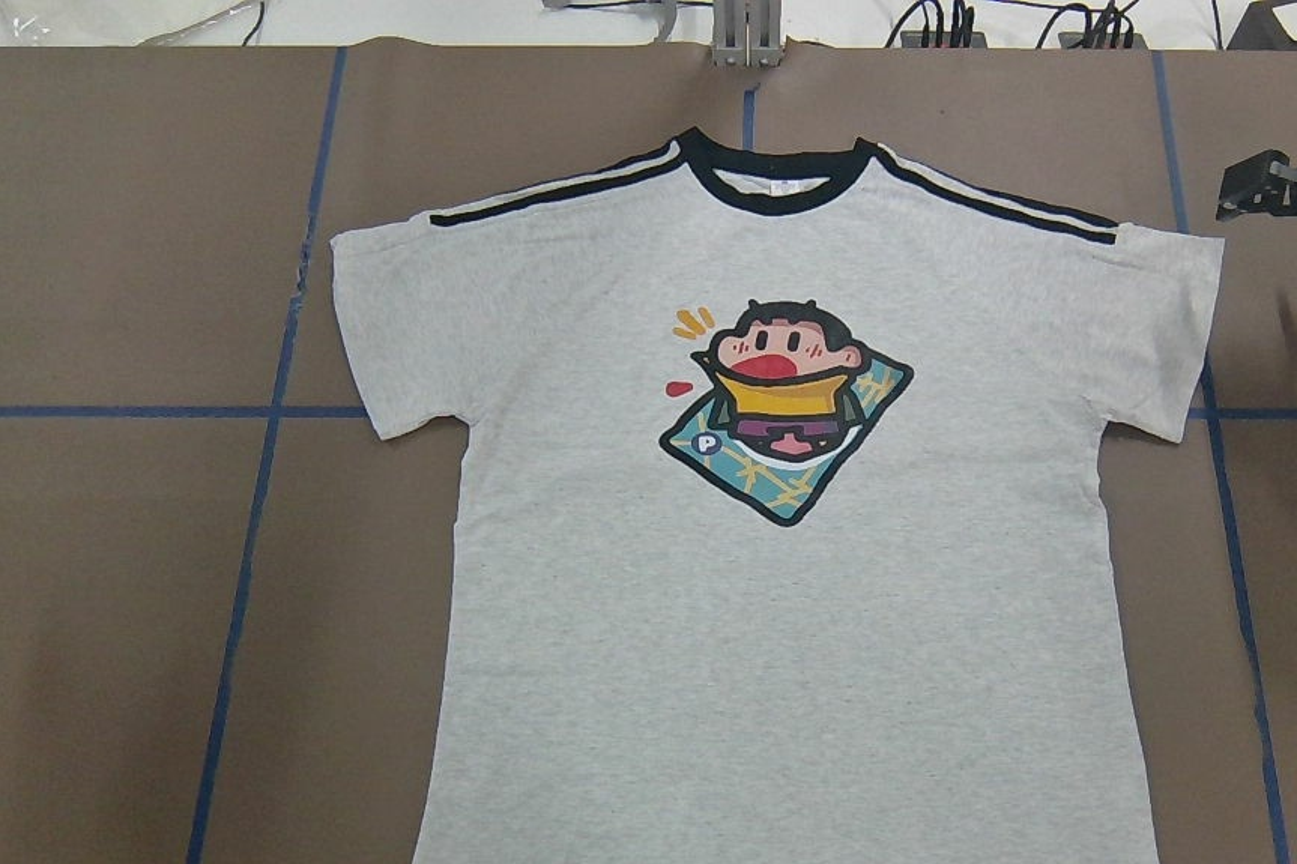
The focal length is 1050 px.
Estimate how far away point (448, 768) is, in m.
0.79
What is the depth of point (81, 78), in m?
1.02
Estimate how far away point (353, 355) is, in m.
0.91
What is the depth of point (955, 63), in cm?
103.6
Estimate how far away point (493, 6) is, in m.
1.21
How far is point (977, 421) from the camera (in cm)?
89.3
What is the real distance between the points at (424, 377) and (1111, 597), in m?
0.60
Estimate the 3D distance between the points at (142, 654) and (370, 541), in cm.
19.0
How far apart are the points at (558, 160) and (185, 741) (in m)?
0.59
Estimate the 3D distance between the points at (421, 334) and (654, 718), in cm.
40.2
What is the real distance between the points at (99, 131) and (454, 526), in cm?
54.4
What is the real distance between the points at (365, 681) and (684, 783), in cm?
26.2
